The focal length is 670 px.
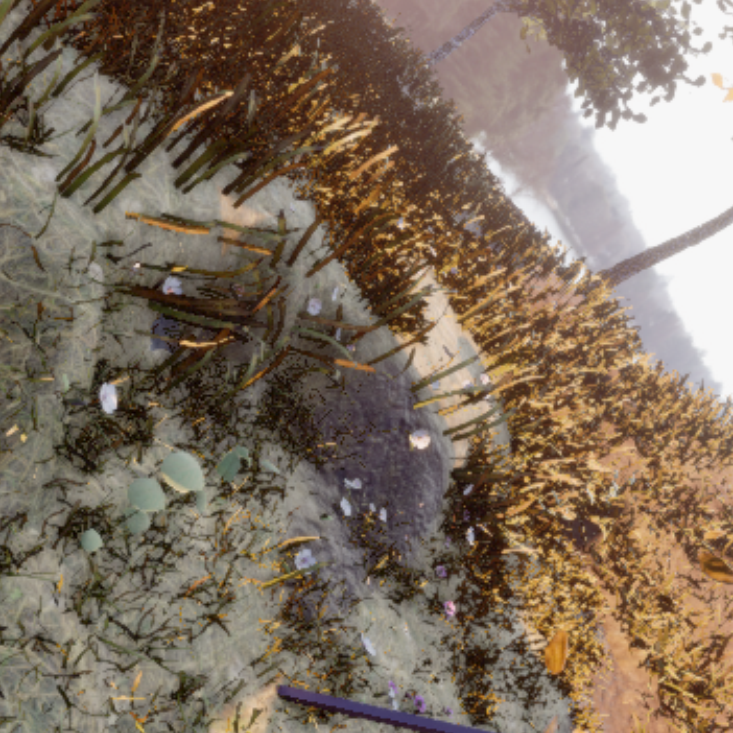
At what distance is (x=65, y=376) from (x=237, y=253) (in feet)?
12.1

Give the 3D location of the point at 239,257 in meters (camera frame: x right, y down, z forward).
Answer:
(-1.55, -1.25, 8.08)

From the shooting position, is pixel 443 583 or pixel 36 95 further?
pixel 443 583

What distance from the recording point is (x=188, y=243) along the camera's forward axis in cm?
697

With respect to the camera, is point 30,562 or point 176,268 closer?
point 30,562

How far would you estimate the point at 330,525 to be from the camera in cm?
792

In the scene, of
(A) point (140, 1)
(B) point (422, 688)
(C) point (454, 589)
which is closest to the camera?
(B) point (422, 688)

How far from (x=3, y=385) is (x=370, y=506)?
5.13 m

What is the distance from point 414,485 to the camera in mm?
9136

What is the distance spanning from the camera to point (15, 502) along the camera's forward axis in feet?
14.2

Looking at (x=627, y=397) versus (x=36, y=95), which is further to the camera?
(x=627, y=397)

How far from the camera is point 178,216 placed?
6637 mm

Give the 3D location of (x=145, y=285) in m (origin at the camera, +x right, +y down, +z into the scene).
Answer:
(-2.14, -0.75, 6.39)

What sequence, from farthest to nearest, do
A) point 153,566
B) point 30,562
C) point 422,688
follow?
point 422,688 > point 153,566 > point 30,562

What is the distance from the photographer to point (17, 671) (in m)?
3.83

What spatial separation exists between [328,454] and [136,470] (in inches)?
136

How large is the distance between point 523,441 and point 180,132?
28.9 feet

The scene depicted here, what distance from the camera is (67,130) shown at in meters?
5.23

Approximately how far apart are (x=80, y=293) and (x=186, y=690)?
3.06m

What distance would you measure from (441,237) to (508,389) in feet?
14.1

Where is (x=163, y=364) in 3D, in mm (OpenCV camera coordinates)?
(-2028, 5, 6536)

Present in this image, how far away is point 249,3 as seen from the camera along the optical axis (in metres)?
11.6

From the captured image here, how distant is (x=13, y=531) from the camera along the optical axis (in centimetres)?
409
